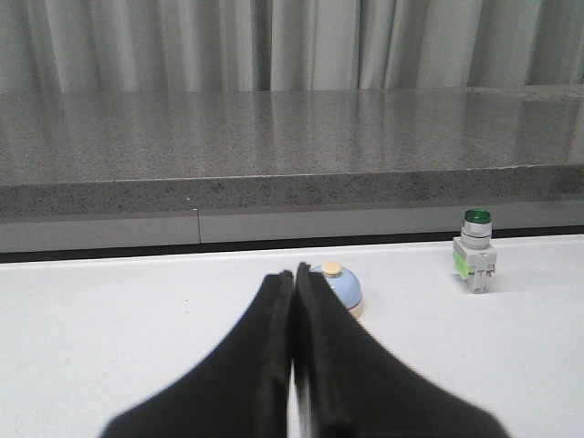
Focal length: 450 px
1. Length of the straight line joining the spot at (307, 235) and the green-capped switch at pixel (475, 261), in metres? Reply in plain English.
As the crow flies, the spot at (307, 235) to the green-capped switch at pixel (475, 261) is 0.198 m.
2. Length of the straight line joining the spot at (390, 42) and the spot at (337, 15), in metres? Reply in plain English.
As the crow flies, the spot at (390, 42) to the spot at (337, 15) is 0.142 m.
3. Length of the straight line joining the spot at (21, 28) and the spot at (464, 17), in metres? Reply in plain English.
As the crow flies, the spot at (21, 28) to the spot at (464, 17) is 1.025 m.
4. Length of the straight line joining the spot at (536, 324) and the spot at (23, 266), in metres? Reply in plain English.
As the crow flies, the spot at (536, 324) to the spot at (23, 266) is 0.543 m.
